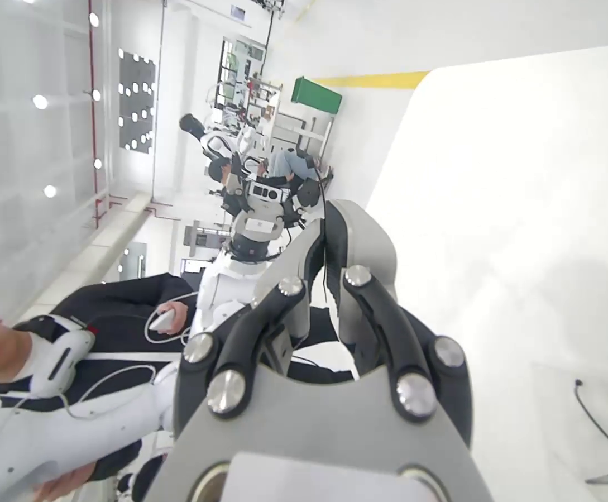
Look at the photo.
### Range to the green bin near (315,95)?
2.19 m

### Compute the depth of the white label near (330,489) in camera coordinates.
0.05 m

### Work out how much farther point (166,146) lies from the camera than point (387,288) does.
5.72 m

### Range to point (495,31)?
0.92 m

